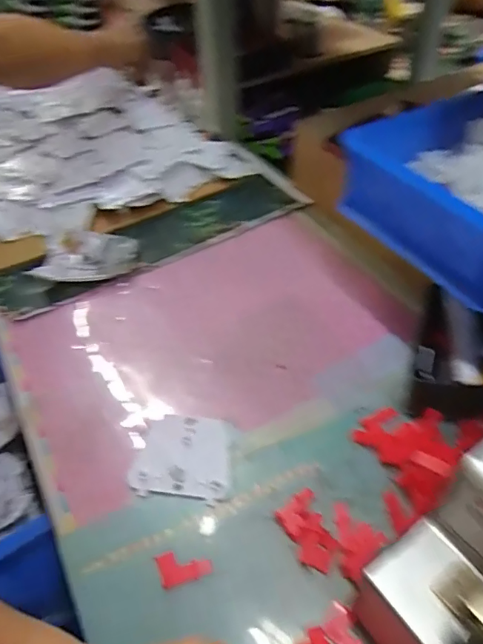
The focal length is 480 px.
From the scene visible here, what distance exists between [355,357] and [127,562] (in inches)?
10.66

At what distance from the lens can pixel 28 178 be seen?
0.699 meters

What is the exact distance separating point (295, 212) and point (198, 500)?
16.10 inches

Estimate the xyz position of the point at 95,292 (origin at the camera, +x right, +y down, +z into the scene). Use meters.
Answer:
(-0.171, -0.034, 0.561)

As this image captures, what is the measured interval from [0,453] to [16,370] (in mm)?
238

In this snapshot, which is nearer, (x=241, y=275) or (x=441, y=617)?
(x=441, y=617)

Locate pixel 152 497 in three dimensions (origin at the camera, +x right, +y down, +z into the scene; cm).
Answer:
(-7.1, 14.1, 38.7)

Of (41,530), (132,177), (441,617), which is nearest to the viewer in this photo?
(441,617)

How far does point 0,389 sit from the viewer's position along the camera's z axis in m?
0.701

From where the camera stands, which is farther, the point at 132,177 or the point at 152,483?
the point at 132,177

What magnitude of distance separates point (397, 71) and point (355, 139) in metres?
0.716

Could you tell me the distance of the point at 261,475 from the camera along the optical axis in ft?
1.300

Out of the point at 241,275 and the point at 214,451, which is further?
the point at 241,275

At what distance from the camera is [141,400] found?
18.10 inches

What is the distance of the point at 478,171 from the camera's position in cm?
39.5

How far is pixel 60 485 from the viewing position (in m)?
0.396

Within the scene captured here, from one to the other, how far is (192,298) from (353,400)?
21.5cm

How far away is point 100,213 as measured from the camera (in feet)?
2.097

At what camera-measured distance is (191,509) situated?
14.84 inches

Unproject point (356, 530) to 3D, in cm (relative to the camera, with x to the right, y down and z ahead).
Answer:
(8.6, 15.6, 36.0)

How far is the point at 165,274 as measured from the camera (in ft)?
1.890

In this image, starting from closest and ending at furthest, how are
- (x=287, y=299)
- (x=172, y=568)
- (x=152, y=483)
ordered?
(x=172, y=568), (x=152, y=483), (x=287, y=299)

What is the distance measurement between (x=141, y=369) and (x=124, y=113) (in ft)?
1.769
